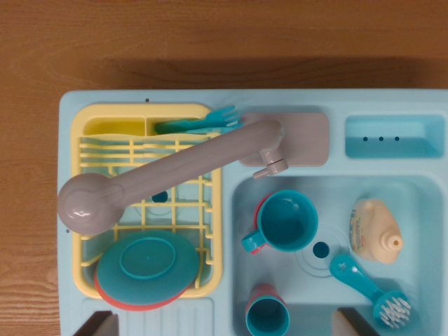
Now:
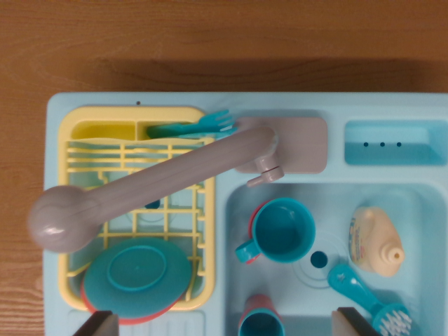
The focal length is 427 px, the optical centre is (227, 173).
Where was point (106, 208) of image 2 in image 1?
[129, 193]
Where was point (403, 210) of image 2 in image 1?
[401, 202]
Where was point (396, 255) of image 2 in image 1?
[395, 242]
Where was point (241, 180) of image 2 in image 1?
[247, 173]
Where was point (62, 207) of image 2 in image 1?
[90, 192]
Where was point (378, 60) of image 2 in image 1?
[376, 58]
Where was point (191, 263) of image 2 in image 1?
[198, 254]
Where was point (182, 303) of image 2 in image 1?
[192, 290]
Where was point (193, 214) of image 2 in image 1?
[200, 207]
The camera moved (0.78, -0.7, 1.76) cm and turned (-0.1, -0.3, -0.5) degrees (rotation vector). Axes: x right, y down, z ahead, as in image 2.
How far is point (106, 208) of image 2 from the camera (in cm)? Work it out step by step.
Same point in image 1: (129, 193)
Lens distortion: small
Without the rotation = (129, 193) rotated by (0.1, 0.3, 0.5) degrees = (131, 191)
Shift in x = 131 - 106 = 25 px
Pixels from centre = 131 - 227 = -96 px
Depth = (focal length * move right - pixels from centre * move ahead) / shift = (427 * 0.78 - (-96) * 1.76) / 25 = (333.06 - (-168.96)) / 25 = 502.02 / 25 = 20.1 cm
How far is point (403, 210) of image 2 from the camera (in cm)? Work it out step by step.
Same point in image 1: (401, 202)
Lens distortion: small
Without the rotation = (401, 202) rotated by (0.1, 0.3, 0.5) degrees = (403, 203)
Shift in y = 203 - 210 = -7 px, too small to triangulate
Depth by eye ~ 45.0 cm
